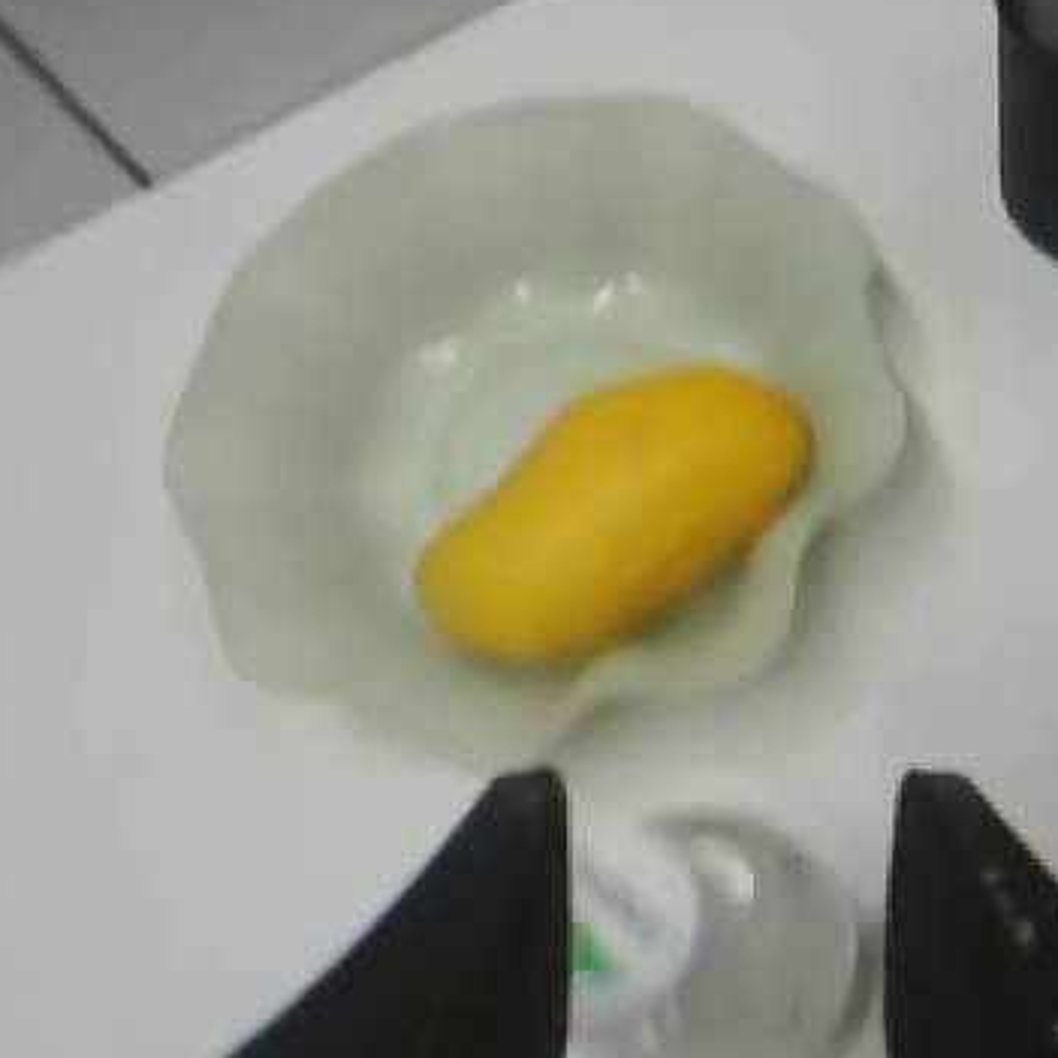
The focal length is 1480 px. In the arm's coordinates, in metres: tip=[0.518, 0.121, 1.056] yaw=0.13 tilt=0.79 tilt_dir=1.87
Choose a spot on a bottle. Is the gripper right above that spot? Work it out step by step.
Bottle: at (721, 941)
Where the gripper would land: (883, 1049)
Gap right in the image ≈ -0.019 m
Gap up in the image ≈ 0.009 m
Image right, in the arm's axes = (cos(yaw), sin(yaw)) = (cos(0.13), sin(0.13)) = (0.992, 0.130)
Image up, in the arm's axes = (-sin(yaw), cos(yaw)) = (-0.130, 0.992)
Move = gap right × image right + gap up × image up = -0.019 × (0.992, 0.130) + 0.009 × (-0.130, 0.992) = (-0.020, 0.006) m
New position = tip + move = (0.518, 0.121) + (-0.020, 0.006) = (0.498, 0.127) m
Length of the move = √((-0.020)² + 0.006²) = 0.021 m
Lined up (within 0.02 m)? 0.021 ≥ 0.02, so no
